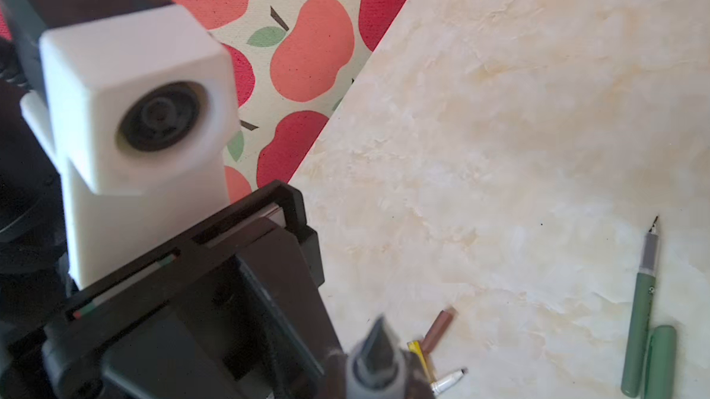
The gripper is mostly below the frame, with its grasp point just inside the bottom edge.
What is the projected distance from the fingertips to the dark green pen cap at <664, 338> along the approach direction? (Unit: centimeters) No need to be exact. Leave out the unit. Answer: 12
What left-right shift would put the TCP in line with the dark green pen cap at <664, 338>? (Unit: centimeters) No need to be exact. Leave out the unit. Count right as positive. Answer: +20
The distance from the gripper fingertips to the nib at <375, 365> is what? (Unit: centimeters) No need to be exact. Leave out the unit. Answer: 3
